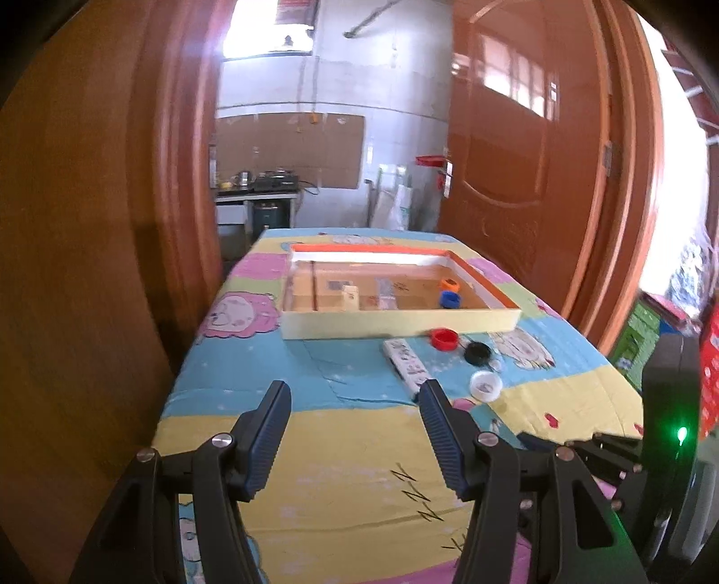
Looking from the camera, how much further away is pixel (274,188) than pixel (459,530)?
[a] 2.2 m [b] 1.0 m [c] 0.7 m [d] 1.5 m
d
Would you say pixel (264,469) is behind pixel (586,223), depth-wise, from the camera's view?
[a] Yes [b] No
b
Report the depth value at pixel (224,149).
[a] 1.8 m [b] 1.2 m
a
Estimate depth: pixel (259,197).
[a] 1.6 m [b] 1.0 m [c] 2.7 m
a
